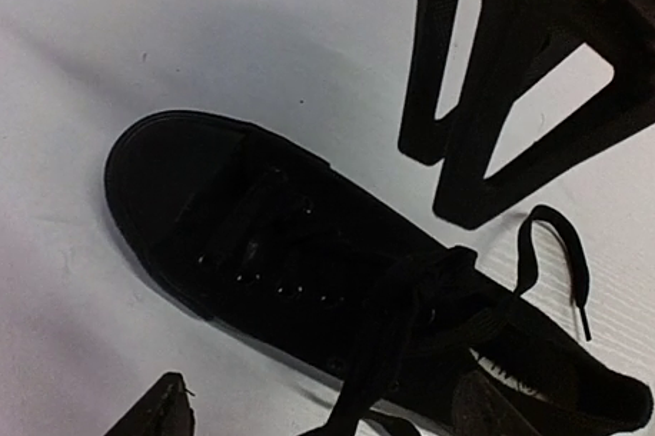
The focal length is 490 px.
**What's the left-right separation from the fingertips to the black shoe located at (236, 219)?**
Left by 1.4 inches.

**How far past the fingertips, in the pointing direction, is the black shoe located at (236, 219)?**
3.6 inches.

